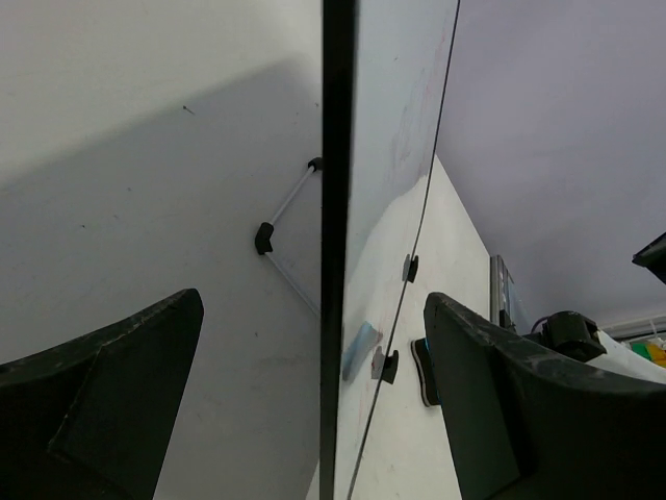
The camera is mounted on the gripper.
Input: How far is the whiteboard at pixel (335,208) from the end of the gripper fingers? Round it.
Output: 7 cm.
